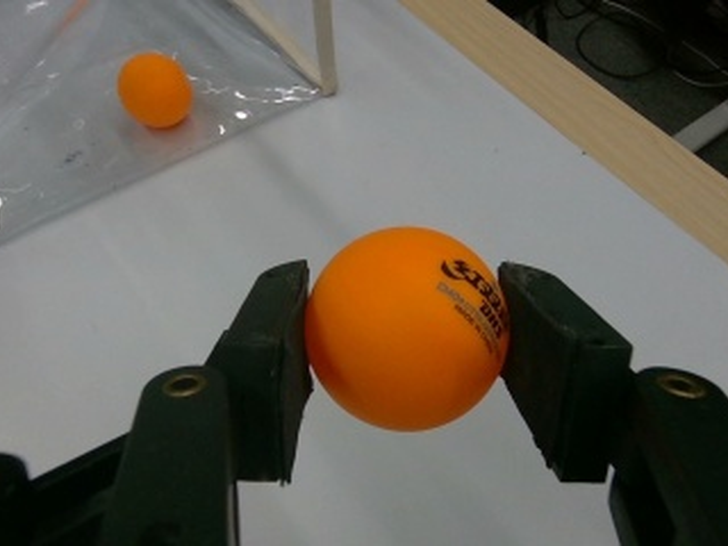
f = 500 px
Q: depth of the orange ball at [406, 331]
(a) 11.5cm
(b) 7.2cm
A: (b)
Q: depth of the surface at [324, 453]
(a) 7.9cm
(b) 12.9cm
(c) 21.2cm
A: (c)
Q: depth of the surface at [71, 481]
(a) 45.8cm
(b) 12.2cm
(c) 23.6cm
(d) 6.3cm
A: (d)
